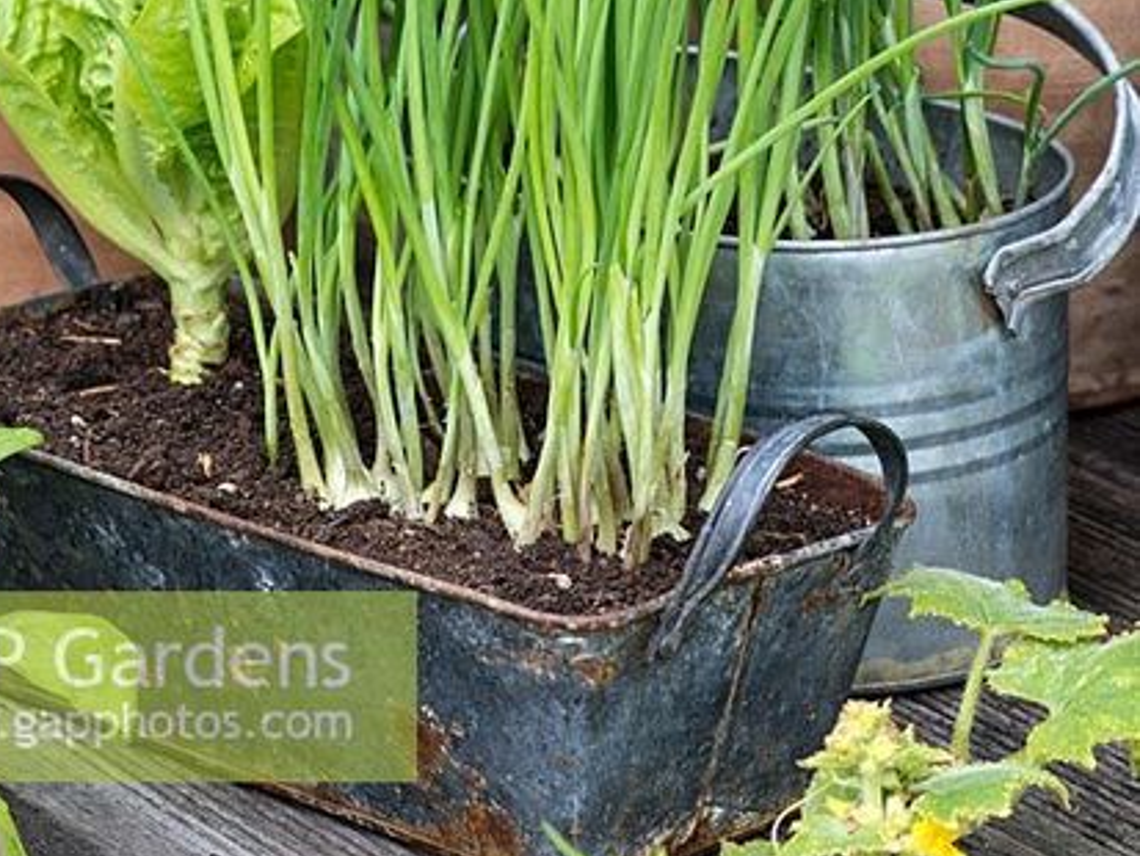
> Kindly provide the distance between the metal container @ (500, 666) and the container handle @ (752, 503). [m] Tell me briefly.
Straight line: 0.09 m.
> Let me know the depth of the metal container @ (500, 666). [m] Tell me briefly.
About 1.34 m from the camera.
